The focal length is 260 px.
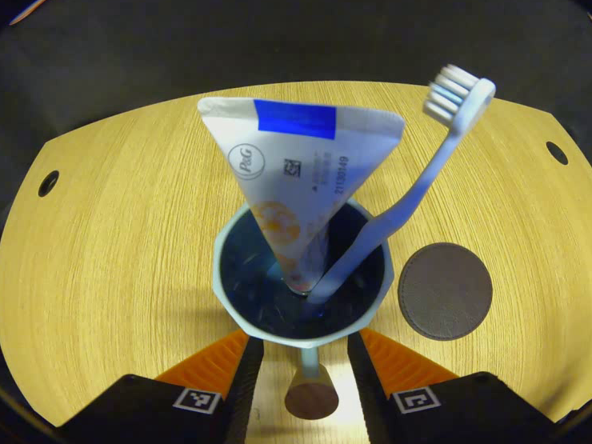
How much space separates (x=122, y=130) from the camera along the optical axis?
452mm

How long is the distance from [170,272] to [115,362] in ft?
0.605

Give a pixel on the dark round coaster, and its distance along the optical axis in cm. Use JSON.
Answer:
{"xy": [445, 291], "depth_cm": 26.4}

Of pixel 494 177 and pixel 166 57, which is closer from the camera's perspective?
pixel 166 57

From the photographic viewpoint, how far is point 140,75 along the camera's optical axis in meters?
0.303

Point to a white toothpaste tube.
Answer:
(299,158)

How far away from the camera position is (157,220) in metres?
0.339

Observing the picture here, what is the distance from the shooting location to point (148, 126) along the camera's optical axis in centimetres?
44.2

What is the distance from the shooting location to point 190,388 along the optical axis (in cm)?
6.7

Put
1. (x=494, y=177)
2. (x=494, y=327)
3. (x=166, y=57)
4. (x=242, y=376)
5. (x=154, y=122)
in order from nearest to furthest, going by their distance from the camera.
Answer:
(x=242, y=376)
(x=494, y=327)
(x=166, y=57)
(x=494, y=177)
(x=154, y=122)

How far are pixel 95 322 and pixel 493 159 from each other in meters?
0.729

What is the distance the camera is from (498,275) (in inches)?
10.37

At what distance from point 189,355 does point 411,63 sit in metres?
0.566

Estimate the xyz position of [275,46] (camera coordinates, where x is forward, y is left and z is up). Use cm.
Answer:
(28.7, 3.0, 28.7)

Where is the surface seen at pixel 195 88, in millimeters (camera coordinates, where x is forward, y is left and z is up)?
(380, 182, 274)

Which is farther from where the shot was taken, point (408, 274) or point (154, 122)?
point (154, 122)

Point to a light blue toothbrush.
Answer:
[401,212]

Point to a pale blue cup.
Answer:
[234, 310]

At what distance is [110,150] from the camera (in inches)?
16.95

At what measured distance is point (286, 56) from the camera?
0.312 meters

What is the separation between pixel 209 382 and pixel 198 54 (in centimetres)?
42.6

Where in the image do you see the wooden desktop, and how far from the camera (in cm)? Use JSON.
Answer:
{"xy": [122, 246], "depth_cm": 32.3}
